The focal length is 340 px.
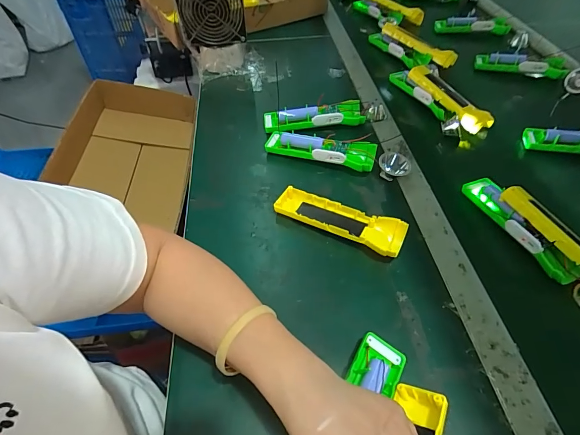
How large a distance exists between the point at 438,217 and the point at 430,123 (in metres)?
0.228

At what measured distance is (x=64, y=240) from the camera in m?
0.222

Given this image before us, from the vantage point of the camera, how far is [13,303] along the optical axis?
188 millimetres

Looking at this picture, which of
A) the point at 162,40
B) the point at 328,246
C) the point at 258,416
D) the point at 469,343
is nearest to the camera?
the point at 258,416

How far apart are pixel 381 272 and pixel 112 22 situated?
1.894 metres

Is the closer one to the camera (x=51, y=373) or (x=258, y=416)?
(x=51, y=373)

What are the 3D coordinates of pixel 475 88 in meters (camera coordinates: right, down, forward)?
(0.402, -0.280, 0.738)

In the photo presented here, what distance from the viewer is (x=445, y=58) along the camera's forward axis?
0.681 metres

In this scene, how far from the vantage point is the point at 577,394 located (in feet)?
2.066

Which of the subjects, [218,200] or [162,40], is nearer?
[218,200]

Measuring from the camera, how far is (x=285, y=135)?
0.526m

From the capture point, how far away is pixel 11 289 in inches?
7.29

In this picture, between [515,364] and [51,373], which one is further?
[515,364]

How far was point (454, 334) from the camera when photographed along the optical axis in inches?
13.61

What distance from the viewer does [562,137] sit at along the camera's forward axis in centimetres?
51.7

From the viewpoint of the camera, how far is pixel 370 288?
0.381 meters

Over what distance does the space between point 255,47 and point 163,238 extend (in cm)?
61.3

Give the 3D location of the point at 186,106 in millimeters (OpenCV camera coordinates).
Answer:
(-239, -257, 786)

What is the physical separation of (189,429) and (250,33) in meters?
0.808

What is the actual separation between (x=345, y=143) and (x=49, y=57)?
260.4 centimetres

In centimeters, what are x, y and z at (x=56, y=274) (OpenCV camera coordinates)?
(-14.3, 3.5, 20.8)

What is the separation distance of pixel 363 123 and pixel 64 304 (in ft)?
1.590

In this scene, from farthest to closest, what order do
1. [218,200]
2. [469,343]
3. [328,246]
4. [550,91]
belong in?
[550,91]
[218,200]
[328,246]
[469,343]
